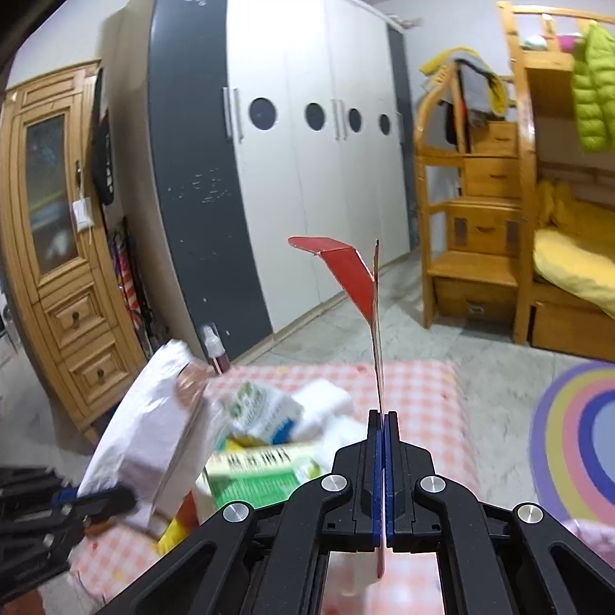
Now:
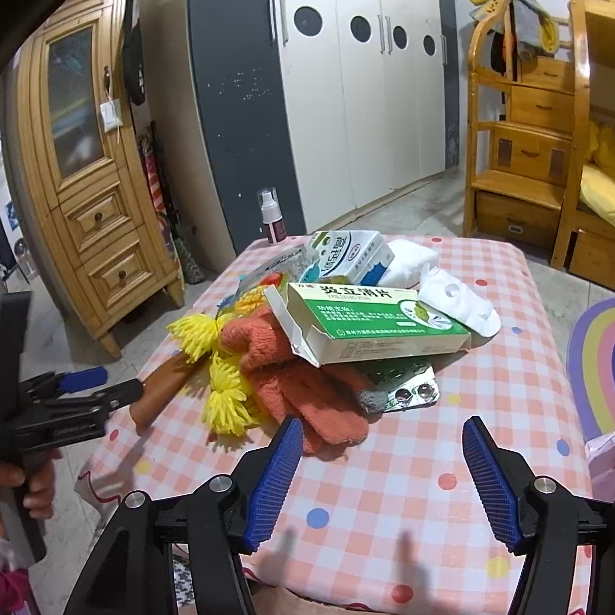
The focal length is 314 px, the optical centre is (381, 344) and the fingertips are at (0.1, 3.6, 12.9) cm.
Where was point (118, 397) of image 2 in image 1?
[89, 512]
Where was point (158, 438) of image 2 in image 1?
[128, 554]
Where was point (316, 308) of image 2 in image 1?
[216, 485]
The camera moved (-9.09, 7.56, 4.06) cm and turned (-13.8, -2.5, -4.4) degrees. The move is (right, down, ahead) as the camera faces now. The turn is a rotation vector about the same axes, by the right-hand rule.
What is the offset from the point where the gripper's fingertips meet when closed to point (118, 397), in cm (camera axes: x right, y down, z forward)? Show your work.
Match in image 1: (89, 512)
Lens distortion: too large to triangulate
Estimated depth ≈ 17.1 cm
Right of the camera ≈ -19.9 cm
Down from the camera ≈ 3.9 cm
From the fingertips = (right, down, depth) - fingertips = (-19.9, 3.9, 17.1) - (0.1, 3.6, 12.9) = (-20.0, 0.3, 4.2) cm
Between the fingers? no
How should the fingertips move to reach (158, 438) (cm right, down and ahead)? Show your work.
Match in image 1: (128, 554)
Lens distortion: too large to triangulate
Estimated depth ≈ 22.1 cm
Right of the camera ≈ -20.2 cm
Down from the camera ≈ 8.5 cm
From the fingertips = (right, down, depth) - fingertips = (-20.2, 8.5, 22.1) - (0.1, 3.6, 12.9) = (-20.3, 4.9, 9.2) cm
Between the fingers? no
